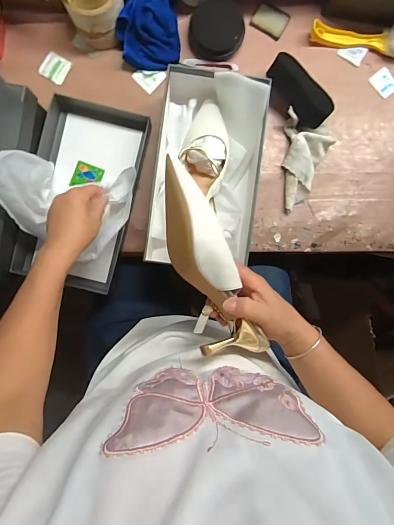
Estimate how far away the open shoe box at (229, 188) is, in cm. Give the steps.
Edges: (194, 68), (168, 263)
True size ≈ 31.8 cm
Size in pixels = sqrt((194 - 168)^2 + (263 - 68)^2) = 197 px
Focal length ≈ 330 px
Distance = focal length * true size / size in pixels = 330 * 31.8 / 197 = 53.3 cm
